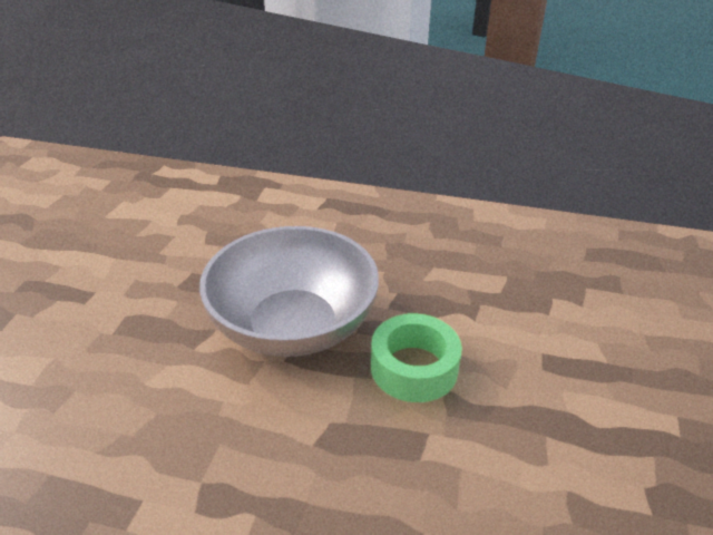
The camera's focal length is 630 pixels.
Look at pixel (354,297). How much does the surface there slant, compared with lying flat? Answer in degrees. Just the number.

44

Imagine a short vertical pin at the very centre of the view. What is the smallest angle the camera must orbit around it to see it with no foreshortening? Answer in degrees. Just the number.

39

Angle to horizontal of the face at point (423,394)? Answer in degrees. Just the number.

90

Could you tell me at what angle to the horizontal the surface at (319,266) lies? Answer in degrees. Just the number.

45

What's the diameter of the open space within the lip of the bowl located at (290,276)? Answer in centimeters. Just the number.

9.5

